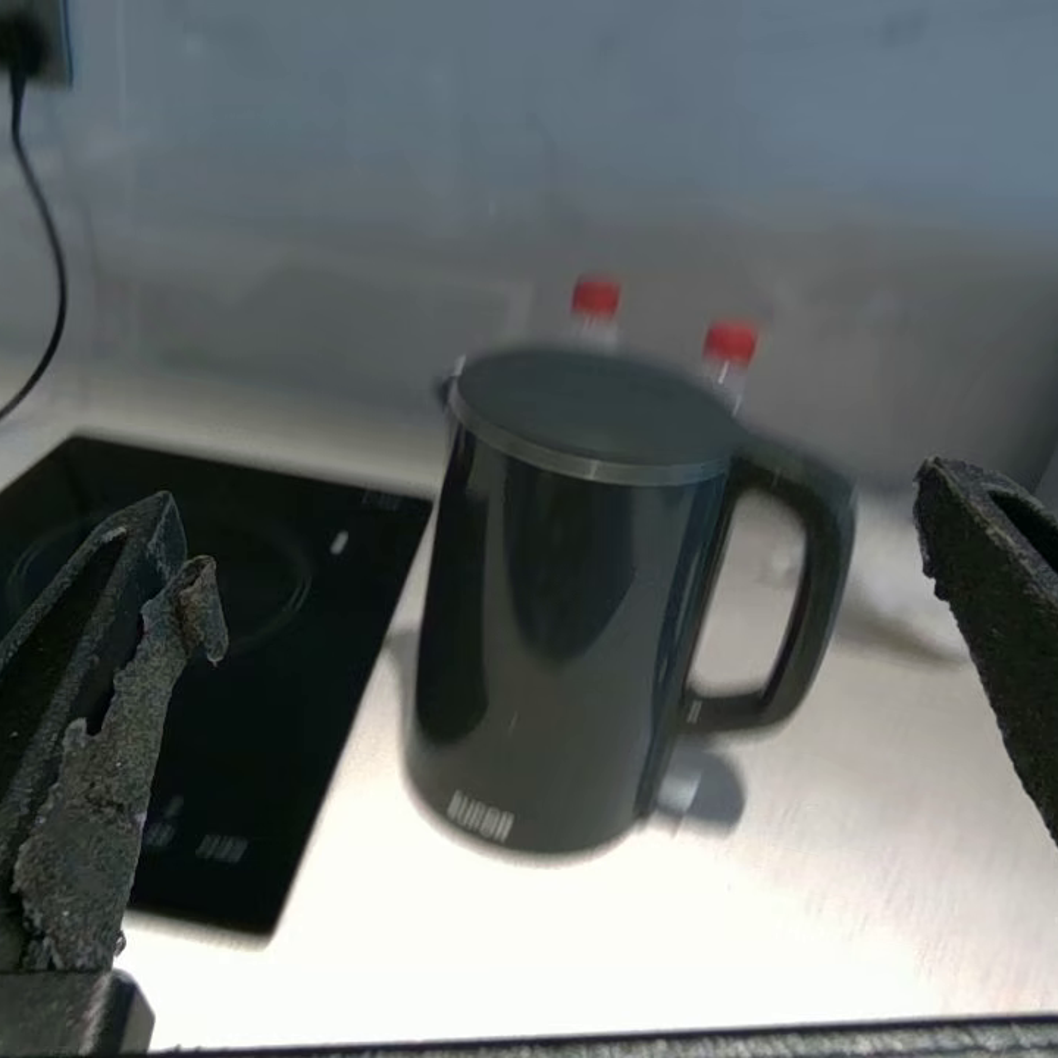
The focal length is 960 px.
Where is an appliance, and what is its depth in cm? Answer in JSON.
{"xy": [610, 460], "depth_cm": 37.1}
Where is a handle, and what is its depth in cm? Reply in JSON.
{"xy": [773, 472], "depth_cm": 39.4}
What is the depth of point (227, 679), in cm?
55.0
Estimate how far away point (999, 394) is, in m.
0.76
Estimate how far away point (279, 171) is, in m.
0.74
